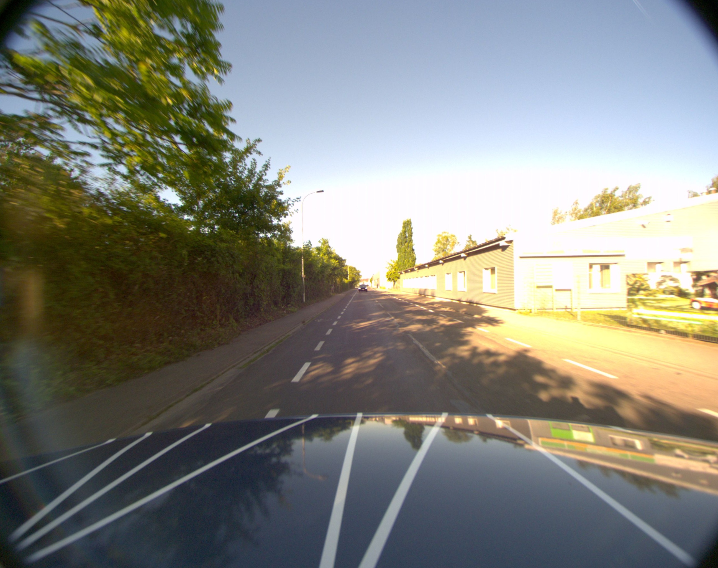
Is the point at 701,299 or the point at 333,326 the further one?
the point at 333,326

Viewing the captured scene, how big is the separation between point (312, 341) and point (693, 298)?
9.59 meters

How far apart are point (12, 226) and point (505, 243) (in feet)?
48.5

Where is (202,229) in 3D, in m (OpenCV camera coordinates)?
(-5.44, -1.97, 8.70)

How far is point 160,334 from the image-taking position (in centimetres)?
562

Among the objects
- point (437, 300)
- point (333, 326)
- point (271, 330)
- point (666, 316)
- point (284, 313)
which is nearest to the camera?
point (666, 316)

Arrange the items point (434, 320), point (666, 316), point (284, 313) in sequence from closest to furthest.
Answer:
point (666, 316) → point (434, 320) → point (284, 313)

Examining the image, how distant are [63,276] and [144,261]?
1.44m

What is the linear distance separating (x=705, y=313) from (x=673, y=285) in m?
0.86

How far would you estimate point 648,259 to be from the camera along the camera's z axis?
12.1m

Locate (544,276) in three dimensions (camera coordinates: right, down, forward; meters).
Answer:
(8.66, -0.47, 11.87)

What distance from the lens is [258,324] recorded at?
408 inches

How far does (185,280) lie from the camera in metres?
6.57

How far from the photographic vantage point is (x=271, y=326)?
35.0ft

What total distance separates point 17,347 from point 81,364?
89cm

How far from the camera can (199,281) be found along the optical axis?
284 inches

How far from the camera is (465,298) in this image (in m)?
18.3

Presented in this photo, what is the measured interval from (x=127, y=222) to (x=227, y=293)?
3747 millimetres

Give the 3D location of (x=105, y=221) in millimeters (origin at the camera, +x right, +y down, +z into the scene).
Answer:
(-4990, -1273, 4946)

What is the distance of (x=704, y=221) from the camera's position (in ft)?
39.7

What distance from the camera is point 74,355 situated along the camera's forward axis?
3.85m

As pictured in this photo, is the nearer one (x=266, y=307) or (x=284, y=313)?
(x=266, y=307)

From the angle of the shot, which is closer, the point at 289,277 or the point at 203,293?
the point at 203,293
